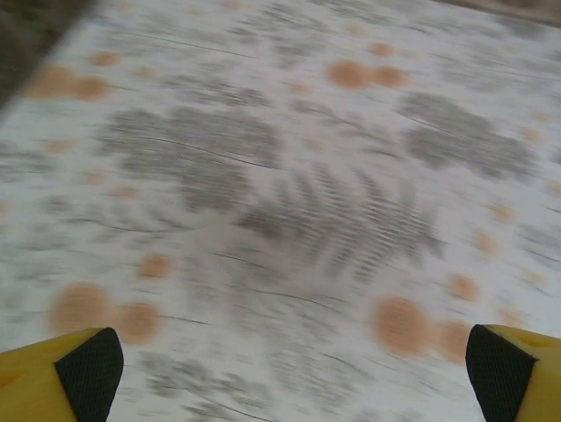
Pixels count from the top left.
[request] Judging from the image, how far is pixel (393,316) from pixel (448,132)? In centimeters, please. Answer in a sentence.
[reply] From pixel (393,316) to pixel (448,132) it is 18.0 cm.
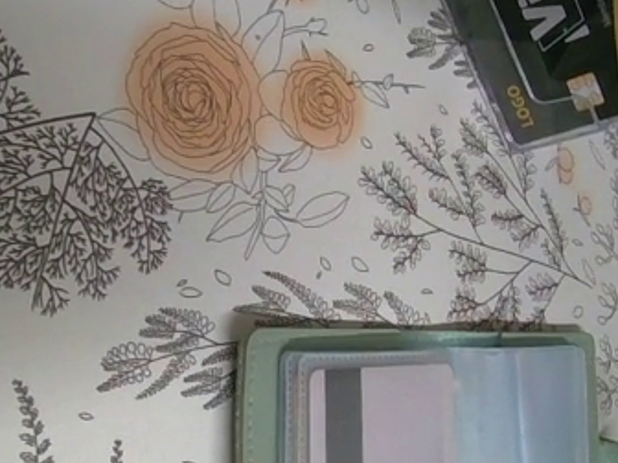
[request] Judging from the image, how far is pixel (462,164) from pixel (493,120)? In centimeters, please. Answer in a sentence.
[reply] From pixel (462,164) to pixel (493,120) it is 2.4 cm.
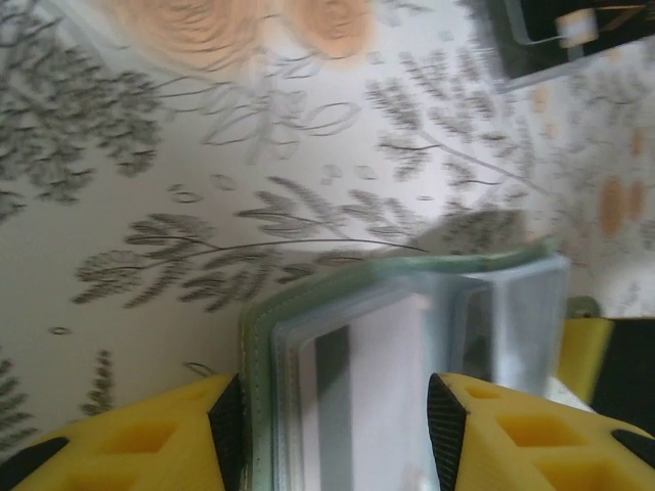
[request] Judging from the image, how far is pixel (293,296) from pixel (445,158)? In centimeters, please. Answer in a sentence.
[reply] From pixel (293,296) to pixel (445,158) it is 8.2 cm.
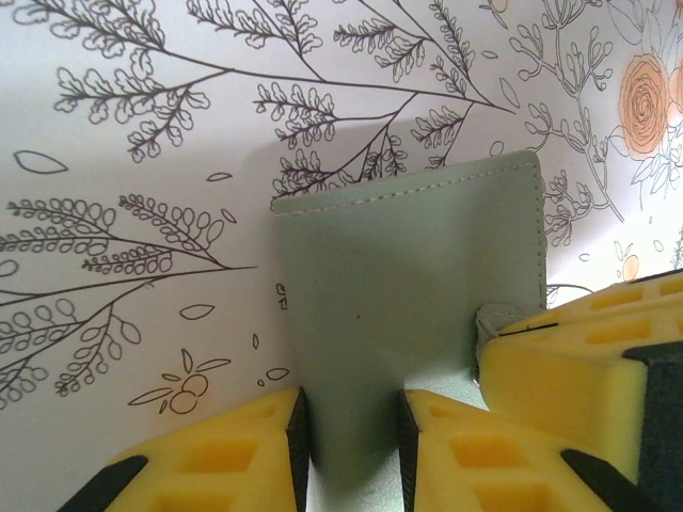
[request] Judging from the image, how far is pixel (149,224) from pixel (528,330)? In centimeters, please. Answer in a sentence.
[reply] From pixel (149,224) to pixel (528,330) it is 8.1 cm.
